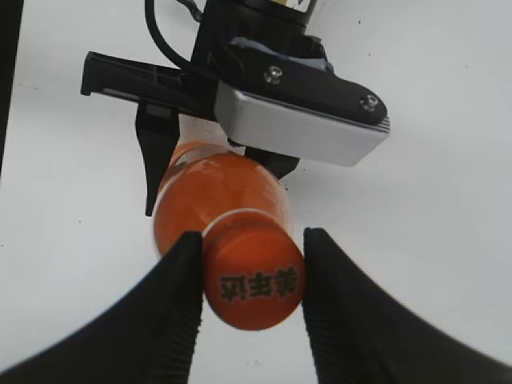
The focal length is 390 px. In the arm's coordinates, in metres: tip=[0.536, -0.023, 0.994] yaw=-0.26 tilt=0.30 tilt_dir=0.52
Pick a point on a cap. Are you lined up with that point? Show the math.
Cap: at (252, 284)
Going straight down, the gripper lands at: (254, 259)
Gap right in the image ≈ -0.001 m
Gap up in the image ≈ -0.007 m
Image right, in the arm's axes = (cos(yaw), sin(yaw)) = (cos(-0.26), sin(-0.26)) = (0.966, -0.257)
Image up, in the arm's axes = (-sin(yaw), cos(yaw)) = (0.257, 0.966)
Move = gap right × image right + gap up × image up = -0.001 × (0.966, -0.257) + (-0.007) × (0.257, 0.966) = (-0.003, -0.007) m
Goal = tip + move = (0.536, -0.023) + (-0.003, -0.007) = (0.533, -0.030) m
Distance to move = √((-0.003)² + (-0.007)²) = 0.008 m
Lined up (within 0.02 m)? 0.008 < 0.02, so yes
